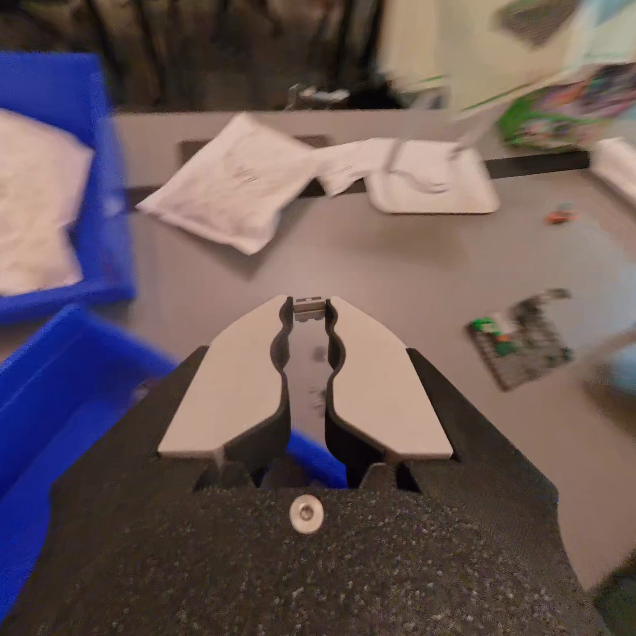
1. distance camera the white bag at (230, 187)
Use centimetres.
38.3 cm from the camera.
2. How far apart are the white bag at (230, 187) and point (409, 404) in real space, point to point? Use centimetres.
Around 39.6 cm.
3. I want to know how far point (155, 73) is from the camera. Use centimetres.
It's about 150.7 cm away.
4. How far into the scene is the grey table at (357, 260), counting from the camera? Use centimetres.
Depth: 41.4 cm.
